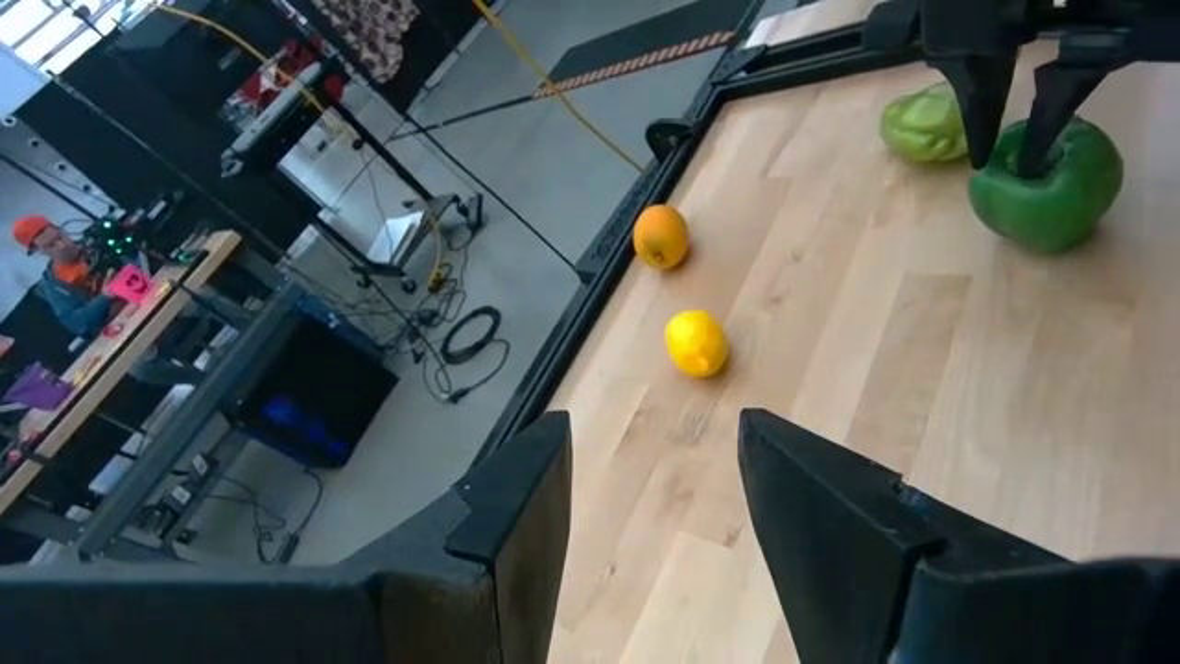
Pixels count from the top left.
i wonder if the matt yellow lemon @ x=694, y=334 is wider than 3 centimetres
Yes.
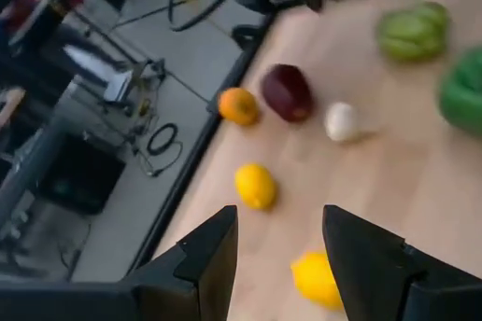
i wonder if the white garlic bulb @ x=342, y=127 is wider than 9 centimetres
No.
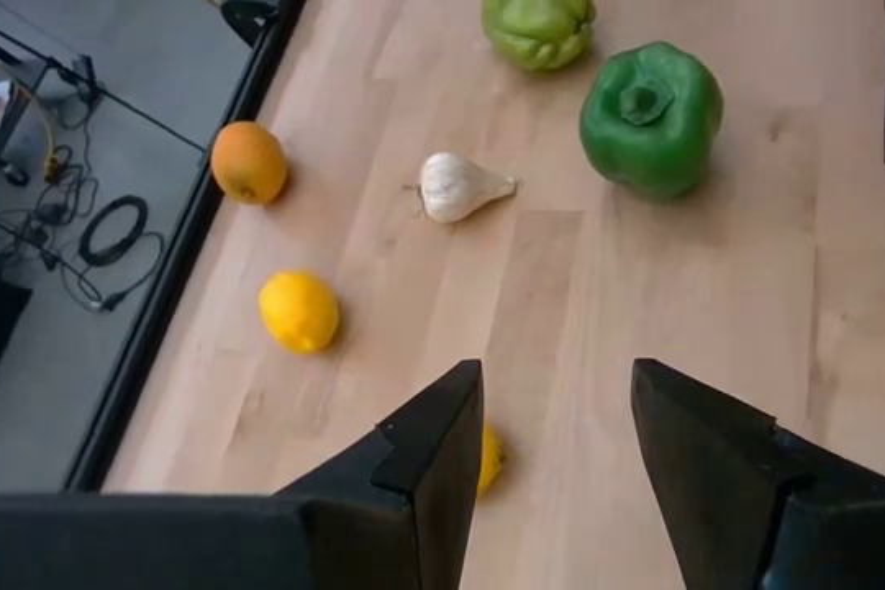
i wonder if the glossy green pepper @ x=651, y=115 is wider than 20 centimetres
No.
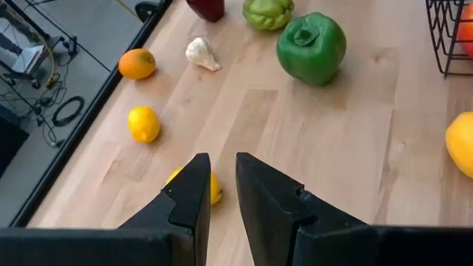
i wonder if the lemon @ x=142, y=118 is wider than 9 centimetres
No.
